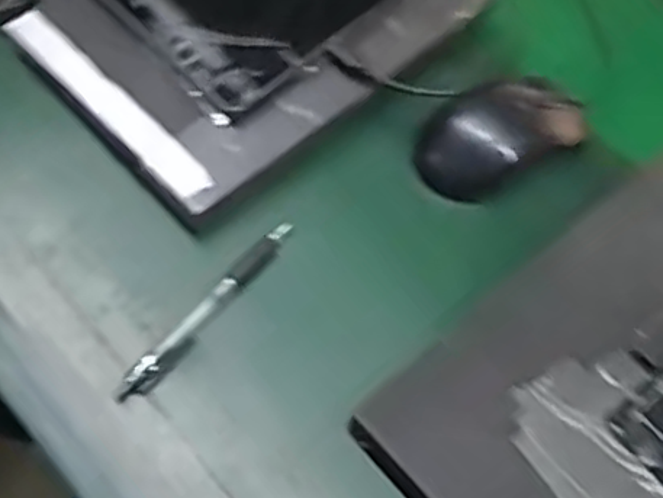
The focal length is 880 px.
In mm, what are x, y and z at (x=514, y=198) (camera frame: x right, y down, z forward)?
(108, -29, 541)

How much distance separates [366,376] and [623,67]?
0.293 meters

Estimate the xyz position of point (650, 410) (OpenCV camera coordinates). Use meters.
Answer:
(0.164, 0.085, 0.470)

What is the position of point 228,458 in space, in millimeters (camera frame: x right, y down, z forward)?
(-55, 111, 459)

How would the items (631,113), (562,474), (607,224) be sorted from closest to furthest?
(562,474)
(607,224)
(631,113)

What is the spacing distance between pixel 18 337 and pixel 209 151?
0.153m

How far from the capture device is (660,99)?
0.609 m

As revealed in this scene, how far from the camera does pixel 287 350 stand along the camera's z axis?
48.4 centimetres

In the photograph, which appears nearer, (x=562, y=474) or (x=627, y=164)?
(x=562, y=474)

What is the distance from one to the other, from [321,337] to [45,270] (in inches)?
6.41

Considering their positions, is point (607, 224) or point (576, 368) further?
point (607, 224)

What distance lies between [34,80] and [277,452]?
0.911 feet

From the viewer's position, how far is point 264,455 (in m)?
0.461

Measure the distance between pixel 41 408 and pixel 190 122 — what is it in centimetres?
18.7

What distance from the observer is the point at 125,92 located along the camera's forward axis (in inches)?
21.01

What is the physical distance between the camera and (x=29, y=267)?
49.4cm

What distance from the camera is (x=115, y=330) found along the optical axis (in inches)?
19.04

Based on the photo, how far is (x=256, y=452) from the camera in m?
0.462

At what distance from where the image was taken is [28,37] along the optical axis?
0.541 metres

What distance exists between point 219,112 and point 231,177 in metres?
0.041

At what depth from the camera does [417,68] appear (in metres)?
0.579

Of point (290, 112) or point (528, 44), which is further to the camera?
point (528, 44)

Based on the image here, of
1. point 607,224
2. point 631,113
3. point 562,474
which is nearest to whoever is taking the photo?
point 562,474
